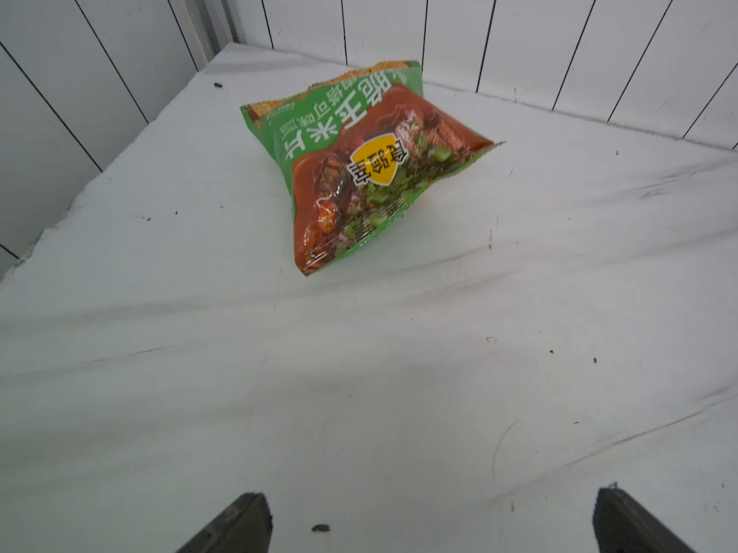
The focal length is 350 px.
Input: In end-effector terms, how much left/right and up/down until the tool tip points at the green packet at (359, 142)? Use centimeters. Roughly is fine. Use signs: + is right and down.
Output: -3, -8
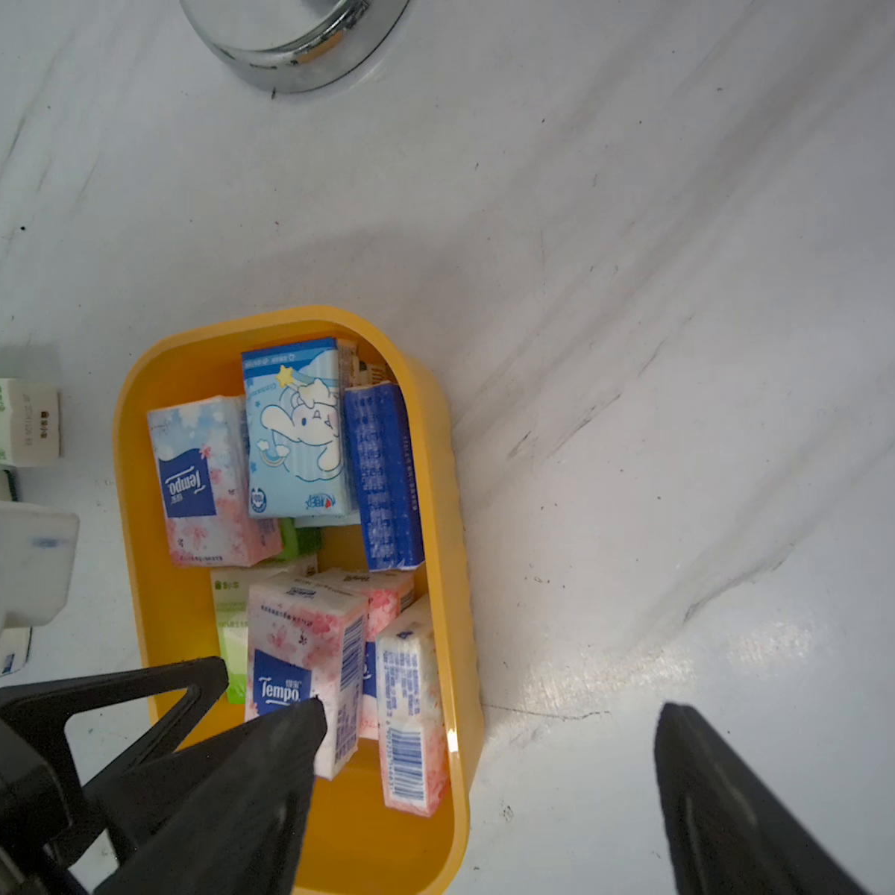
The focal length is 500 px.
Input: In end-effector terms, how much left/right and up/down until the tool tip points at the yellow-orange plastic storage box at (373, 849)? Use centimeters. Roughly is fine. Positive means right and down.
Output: -6, 18
